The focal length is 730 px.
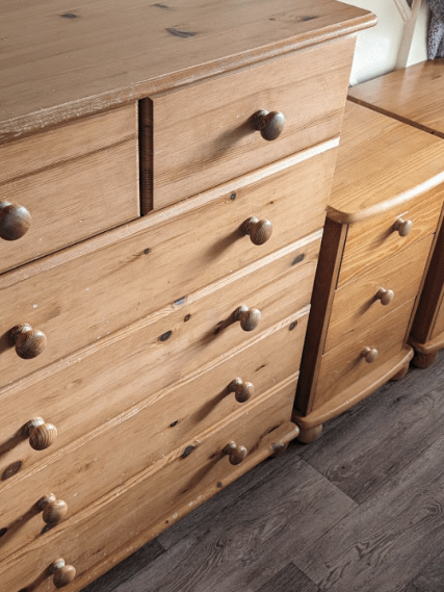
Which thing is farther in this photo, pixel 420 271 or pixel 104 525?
pixel 420 271

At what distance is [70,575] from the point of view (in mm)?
1326

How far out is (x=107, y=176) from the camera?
0.96 m

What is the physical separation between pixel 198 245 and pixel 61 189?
30cm

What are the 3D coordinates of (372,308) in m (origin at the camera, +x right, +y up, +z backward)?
(0.35, -0.03, -1.74)

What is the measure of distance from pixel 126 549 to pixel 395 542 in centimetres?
59

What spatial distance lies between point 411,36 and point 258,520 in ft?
4.43

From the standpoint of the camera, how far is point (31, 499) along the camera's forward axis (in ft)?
3.88

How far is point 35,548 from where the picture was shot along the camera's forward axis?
1.26 m

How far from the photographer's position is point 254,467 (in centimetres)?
175

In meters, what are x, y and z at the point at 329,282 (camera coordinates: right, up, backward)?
(0.22, 0.03, -1.56)

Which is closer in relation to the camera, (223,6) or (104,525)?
(223,6)

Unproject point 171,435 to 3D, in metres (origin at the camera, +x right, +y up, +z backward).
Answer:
(-0.10, -0.26, -1.39)

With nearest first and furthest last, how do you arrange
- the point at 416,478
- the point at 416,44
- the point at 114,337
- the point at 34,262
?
the point at 34,262, the point at 114,337, the point at 416,478, the point at 416,44

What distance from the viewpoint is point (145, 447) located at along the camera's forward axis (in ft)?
4.41

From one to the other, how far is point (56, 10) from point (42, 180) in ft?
1.26

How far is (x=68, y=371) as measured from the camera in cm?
109

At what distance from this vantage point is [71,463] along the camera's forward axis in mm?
1210

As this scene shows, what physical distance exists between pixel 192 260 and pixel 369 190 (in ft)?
1.79

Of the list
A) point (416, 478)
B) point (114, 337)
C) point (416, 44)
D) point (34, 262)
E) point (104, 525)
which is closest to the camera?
point (34, 262)

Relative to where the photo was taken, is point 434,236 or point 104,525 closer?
point 104,525

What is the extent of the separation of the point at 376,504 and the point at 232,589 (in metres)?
0.41

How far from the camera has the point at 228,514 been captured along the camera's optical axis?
5.40ft
